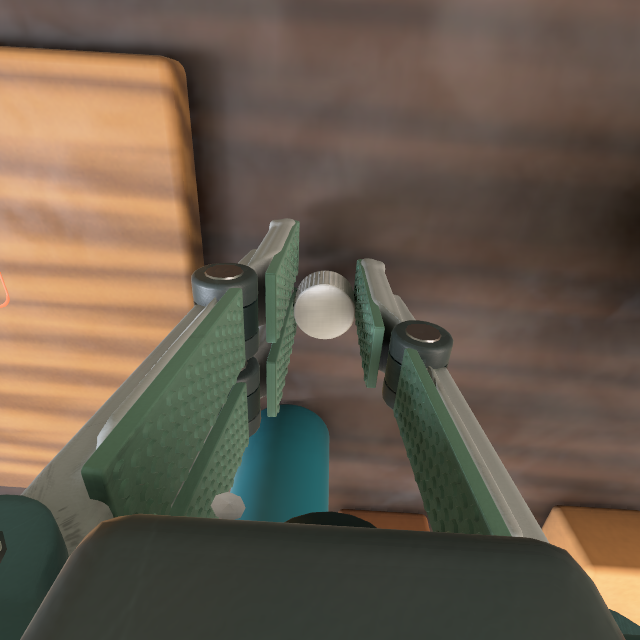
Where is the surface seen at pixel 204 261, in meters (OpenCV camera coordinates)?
(-0.062, -0.031, 0.209)

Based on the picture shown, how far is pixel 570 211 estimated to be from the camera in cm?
19.0

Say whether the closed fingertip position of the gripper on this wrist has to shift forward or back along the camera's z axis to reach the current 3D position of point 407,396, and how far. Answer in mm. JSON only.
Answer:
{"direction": "back", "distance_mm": 62}

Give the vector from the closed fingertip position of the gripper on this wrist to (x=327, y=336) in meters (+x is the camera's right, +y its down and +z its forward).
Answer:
(0.001, 0.017, 0.015)

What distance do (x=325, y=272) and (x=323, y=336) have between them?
0.103 ft

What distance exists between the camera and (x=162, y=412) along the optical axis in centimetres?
7.0

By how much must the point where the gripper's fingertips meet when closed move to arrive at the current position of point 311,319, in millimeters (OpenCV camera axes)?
(-7, 8, 11)

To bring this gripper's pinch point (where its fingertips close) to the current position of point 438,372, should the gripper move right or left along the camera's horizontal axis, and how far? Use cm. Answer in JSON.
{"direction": "right", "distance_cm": 3.4}

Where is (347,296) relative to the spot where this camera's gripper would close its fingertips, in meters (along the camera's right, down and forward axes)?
(0.010, -0.002, 0.005)

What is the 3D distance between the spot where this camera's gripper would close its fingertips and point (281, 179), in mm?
64

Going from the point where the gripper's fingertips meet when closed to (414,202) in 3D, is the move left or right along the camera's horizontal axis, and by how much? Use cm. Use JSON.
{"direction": "right", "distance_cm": 4.4}

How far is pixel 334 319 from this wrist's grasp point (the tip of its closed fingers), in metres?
0.01

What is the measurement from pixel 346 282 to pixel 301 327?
31 mm

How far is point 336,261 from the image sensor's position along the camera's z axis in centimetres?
20.6

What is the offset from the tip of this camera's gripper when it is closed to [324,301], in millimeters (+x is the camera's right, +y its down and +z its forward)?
(0, 0, 6)

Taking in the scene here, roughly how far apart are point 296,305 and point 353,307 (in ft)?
0.09

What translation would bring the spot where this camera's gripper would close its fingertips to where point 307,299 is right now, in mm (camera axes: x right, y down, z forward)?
(-8, -1, 6)

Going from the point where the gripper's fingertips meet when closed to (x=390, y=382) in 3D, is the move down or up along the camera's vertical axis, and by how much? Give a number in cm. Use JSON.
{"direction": "down", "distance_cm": 3.0}

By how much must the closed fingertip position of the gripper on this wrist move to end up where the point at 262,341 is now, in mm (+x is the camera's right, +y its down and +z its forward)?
(-25, 17, -26)

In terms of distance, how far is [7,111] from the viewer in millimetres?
157
